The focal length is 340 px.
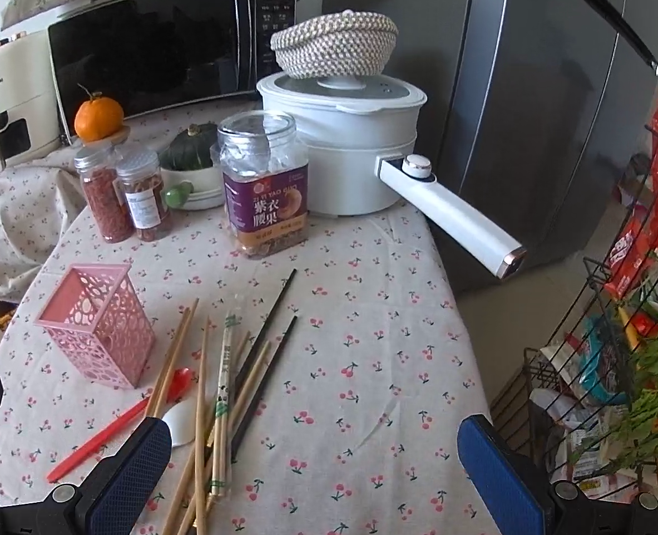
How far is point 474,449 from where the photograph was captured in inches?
3.43

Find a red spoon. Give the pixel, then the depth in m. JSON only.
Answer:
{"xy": [91, 446], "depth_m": 0.221}

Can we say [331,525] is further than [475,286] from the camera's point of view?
No

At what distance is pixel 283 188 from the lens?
375mm

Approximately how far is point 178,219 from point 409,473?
44.4 centimetres

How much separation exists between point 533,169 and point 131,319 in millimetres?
708

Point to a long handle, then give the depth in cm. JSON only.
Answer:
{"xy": [455, 215], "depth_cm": 34.3}

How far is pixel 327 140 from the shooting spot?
0.395m

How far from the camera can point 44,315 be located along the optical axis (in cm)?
21.8

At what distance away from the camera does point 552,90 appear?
0.460 m

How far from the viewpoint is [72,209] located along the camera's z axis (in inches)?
21.32

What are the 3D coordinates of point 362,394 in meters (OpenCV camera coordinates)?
(0.031, 0.114, 0.294)

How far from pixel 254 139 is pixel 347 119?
0.112 meters

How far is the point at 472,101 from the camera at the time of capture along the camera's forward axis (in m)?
0.455

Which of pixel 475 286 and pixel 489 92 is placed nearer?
pixel 489 92

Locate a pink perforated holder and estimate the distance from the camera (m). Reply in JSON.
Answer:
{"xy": [97, 326], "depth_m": 0.214}

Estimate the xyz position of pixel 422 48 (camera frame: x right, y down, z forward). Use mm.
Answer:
(165, -396, 504)

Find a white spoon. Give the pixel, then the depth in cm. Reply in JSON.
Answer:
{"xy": [180, 422], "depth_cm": 25.1}

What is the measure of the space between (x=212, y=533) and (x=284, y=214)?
33.8 centimetres

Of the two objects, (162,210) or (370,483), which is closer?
(370,483)

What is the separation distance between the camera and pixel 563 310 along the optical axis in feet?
2.711
